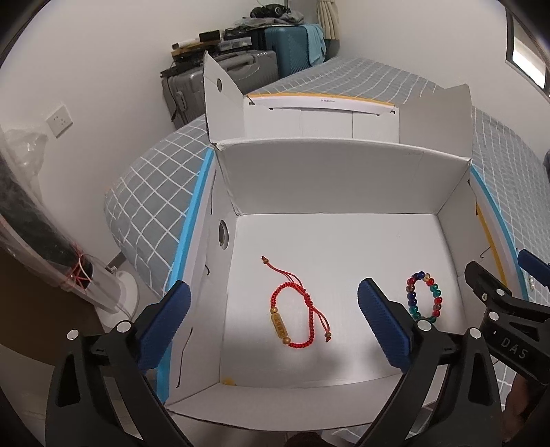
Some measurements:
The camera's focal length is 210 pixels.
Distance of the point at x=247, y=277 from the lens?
about 9.7 inches
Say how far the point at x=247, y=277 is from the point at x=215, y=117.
about 7.6 inches
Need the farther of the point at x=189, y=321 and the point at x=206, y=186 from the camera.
the point at x=206, y=186
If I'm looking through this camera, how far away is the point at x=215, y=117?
about 8.4 inches
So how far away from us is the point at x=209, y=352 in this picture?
about 6.5 inches
